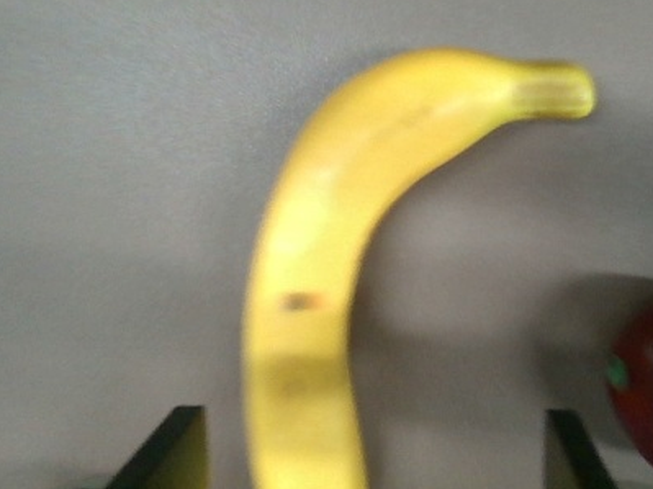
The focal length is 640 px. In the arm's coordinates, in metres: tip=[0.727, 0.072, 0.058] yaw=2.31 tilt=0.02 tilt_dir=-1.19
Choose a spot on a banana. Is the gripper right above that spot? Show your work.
Banana: pixel (319, 347)
Spot straight below the gripper: (389, 367)
Gap right in the picture ≈ -0.019 m
Gap up in the picture ≈ 0.018 m
Picture right, in the arm's axes = (cos(yaw), sin(yaw)) = (cos(2.31), sin(2.31)) = (-0.674, 0.739)
Picture up, in the arm's axes = (-sin(yaw), cos(yaw)) = (-0.739, -0.674)
Move = gap right * picture right + gap up * picture up = -0.019 * (-0.674, 0.739) + 0.018 * (-0.739, -0.674) = (0.000, -0.026) m
Target = tip + move = (0.727, 0.072) + (0.000, -0.026) = (0.727, 0.046) m
Distance to move = sqrt(0.000^2 + (-0.026)^2) = 0.026 m
Lined up (within 0.02 m)? 0.026 >= 0.02, so no
